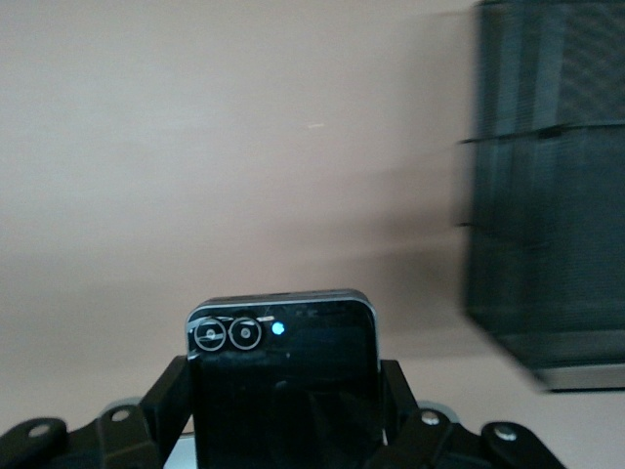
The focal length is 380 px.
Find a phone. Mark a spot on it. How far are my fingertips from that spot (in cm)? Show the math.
Where the fingertips would meet: at (290, 373), depth ≈ 16.4 cm
Phone: at (285, 363), depth ≈ 13.9 cm
Ahead = object depth − fingertip depth = 13.9 − 16.4 = -2.5 cm
Right of the fingertips ≈ 0.0 cm
Down from the fingertips ≈ -1.3 cm
Distance = √(ahead² + right² + down²) = √((-2.5)² + 0.0² + (-1.3)²) = 2.8 cm
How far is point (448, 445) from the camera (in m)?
0.100
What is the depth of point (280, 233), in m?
0.404
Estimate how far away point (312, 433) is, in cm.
14.1
